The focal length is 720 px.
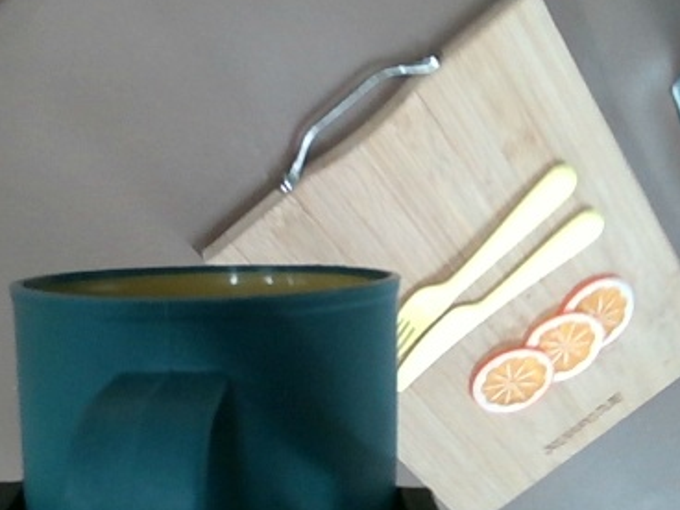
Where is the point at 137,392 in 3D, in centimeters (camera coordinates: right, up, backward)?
(-2.9, -2.0, -10.0)

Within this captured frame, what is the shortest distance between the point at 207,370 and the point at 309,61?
0.318 m

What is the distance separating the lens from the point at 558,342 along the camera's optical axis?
51.0 cm

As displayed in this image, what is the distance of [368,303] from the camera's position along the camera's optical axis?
12.0 cm

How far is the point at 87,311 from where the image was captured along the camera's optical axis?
0.106 meters

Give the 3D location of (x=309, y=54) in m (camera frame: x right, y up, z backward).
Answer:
(-0.017, 0.110, -0.396)

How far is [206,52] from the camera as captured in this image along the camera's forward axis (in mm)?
378

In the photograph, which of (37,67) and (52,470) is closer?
(52,470)

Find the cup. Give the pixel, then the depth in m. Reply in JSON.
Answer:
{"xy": [209, 468], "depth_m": 0.094}

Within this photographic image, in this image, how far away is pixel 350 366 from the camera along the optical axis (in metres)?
0.117

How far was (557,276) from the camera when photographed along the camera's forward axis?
494mm

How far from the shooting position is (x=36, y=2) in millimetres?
340

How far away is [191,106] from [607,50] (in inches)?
9.91

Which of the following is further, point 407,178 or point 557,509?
point 557,509

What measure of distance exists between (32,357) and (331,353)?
5.0cm

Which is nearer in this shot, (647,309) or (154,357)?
(154,357)

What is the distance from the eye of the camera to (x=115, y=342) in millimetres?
105

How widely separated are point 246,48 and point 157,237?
0.389 feet
